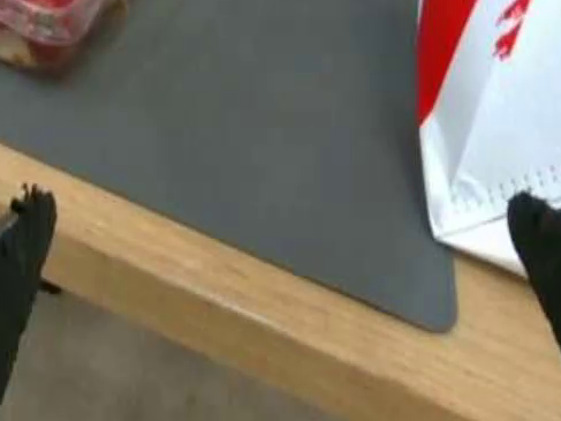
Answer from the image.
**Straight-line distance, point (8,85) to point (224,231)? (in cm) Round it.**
12 cm.

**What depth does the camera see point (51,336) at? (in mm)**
1073 mm.

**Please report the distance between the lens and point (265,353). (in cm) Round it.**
22 cm.

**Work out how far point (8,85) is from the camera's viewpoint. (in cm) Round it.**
26 cm.

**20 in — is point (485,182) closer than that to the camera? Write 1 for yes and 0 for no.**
1

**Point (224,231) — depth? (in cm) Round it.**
24 cm.

